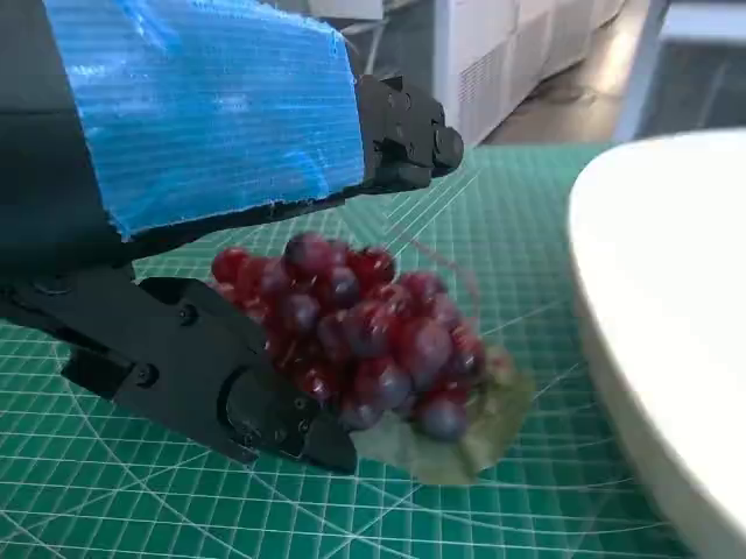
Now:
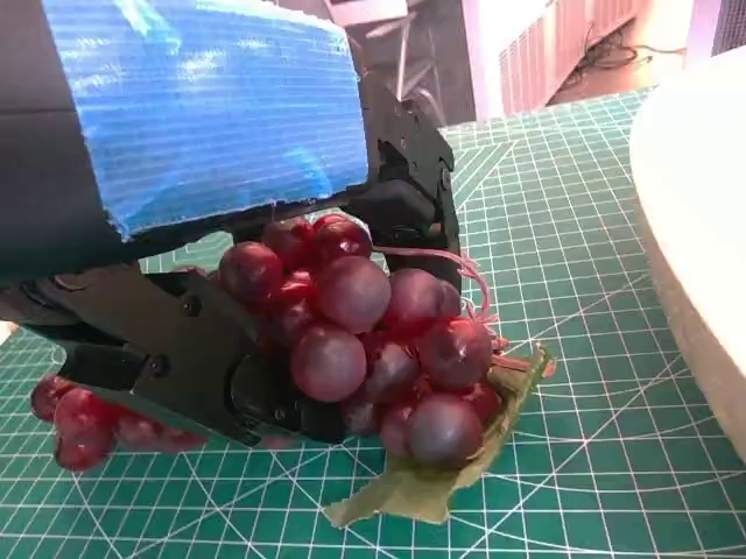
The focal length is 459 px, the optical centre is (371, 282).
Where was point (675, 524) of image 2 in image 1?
[570, 470]
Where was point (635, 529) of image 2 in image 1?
[544, 472]
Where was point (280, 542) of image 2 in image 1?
[277, 473]
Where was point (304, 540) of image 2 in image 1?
[298, 472]
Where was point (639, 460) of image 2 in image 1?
[551, 428]
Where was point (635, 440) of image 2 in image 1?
[550, 414]
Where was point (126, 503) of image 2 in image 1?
[135, 439]
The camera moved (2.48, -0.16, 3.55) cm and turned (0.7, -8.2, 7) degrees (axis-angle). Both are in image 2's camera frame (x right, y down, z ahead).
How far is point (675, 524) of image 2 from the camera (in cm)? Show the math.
In image 1: (570, 470)
Lens distortion: small
Without the rotation = (570, 470) rotated by (-0.7, 8.2, -7) degrees = (680, 460)
Disparity in y = 460 − 524 = -64 px
Pixels from centre = 460 − 282 = 178 px
Depth = (focal length × move down − pixels from centre × move ahead) / disparity = (459 × (-0.16) − 178 × 3.55) / (-64) = (-73.44 − 631.9) / (-64) = -705.34 / (-64) = 11.0 cm
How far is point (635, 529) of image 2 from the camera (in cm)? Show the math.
In image 1: (544, 472)
Lens distortion: small
Without the rotation = (544, 472) rotated by (-0.7, 8.2, -7) degrees = (650, 464)
Disparity in y = 464 − 529 = -65 px
Pixels from centre = 464 − 282 = 182 px
Depth = (focal length × move down − pixels from centre × move ahead) / disparity = (459 × (-0.16) − 182 × 3.55) / (-65) = (-73.44 − 646.1) / (-65) = -719.54 / (-65) = 11.1 cm
